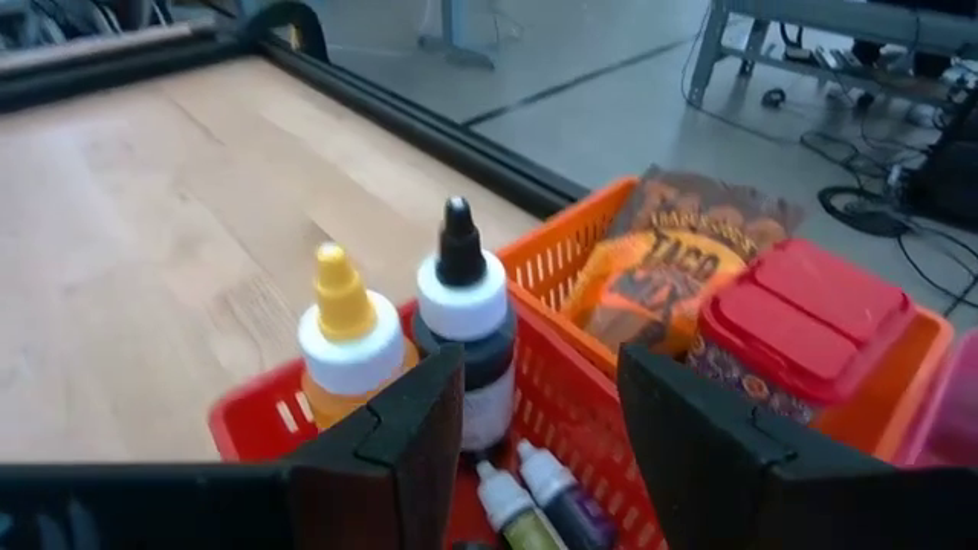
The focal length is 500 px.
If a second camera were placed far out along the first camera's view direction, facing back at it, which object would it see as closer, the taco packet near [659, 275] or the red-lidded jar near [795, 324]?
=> the taco packet
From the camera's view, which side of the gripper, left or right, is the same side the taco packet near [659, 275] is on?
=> right
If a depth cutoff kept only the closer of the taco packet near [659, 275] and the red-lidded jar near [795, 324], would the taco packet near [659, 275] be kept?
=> no
